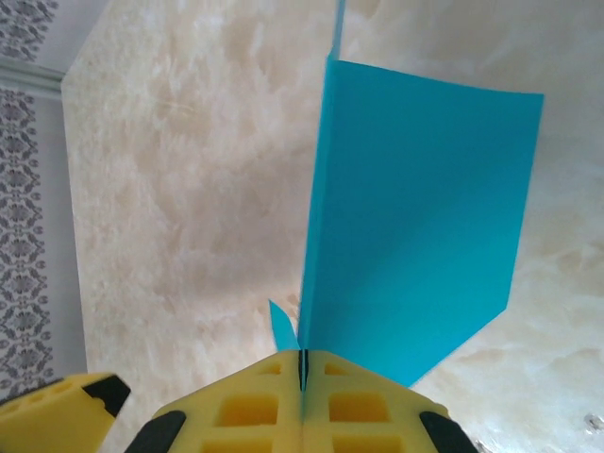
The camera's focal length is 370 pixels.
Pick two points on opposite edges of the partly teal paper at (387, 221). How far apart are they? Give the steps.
Actual span ≈ 12.5 cm
Edge pixels: (310, 208), (517, 245)
Span in the image = √((517 - 310)² + (245 - 208)²) = 210 px
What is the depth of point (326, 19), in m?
0.242
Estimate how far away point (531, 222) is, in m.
0.165
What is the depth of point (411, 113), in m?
0.192
